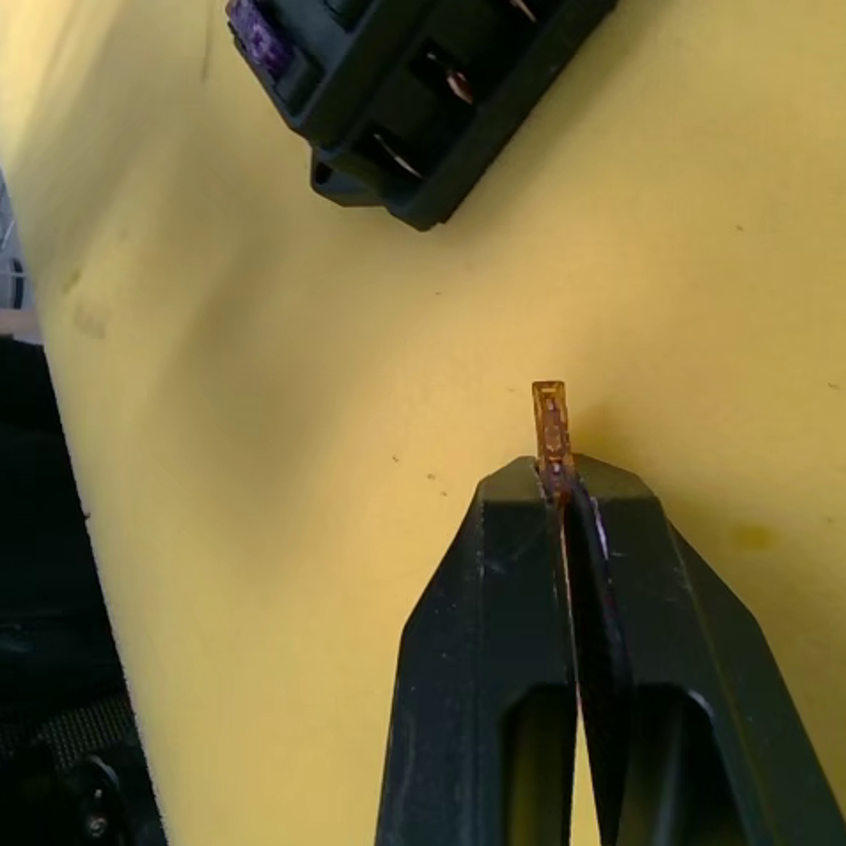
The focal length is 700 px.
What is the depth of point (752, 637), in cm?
6.7
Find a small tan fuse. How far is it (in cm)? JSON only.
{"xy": [548, 423], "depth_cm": 9.9}
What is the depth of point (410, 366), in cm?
12.9
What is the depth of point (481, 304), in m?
0.12
